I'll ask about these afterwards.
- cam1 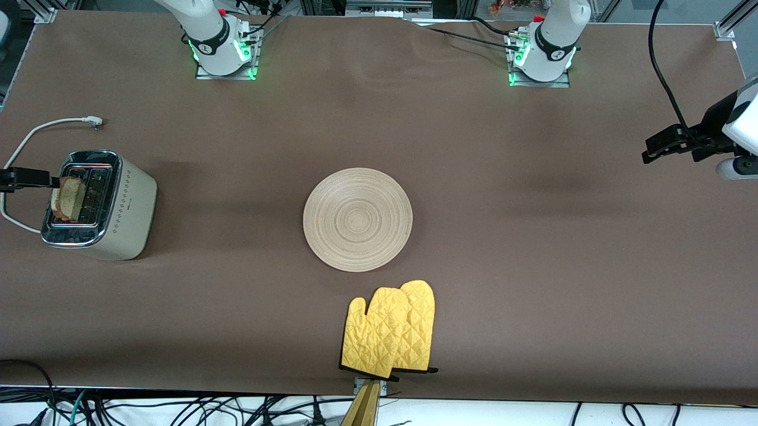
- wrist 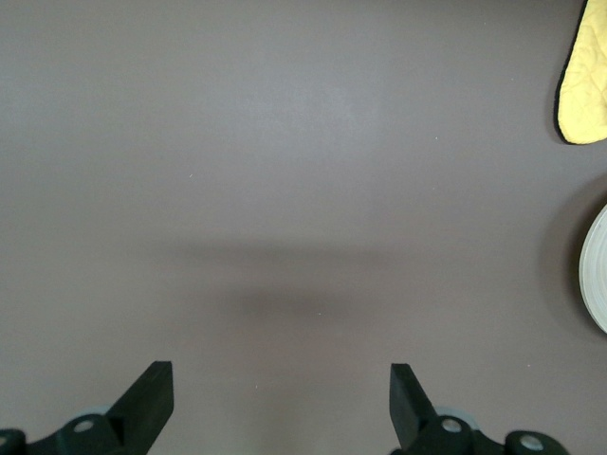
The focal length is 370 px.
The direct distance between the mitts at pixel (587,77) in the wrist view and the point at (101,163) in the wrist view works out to 719 millimetres.
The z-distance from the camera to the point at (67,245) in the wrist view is 560 millimetres.
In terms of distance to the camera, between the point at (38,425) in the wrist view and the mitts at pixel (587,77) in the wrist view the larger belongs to the point at (38,425) in the wrist view.
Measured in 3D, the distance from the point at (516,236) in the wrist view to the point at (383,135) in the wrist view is 265 millimetres.
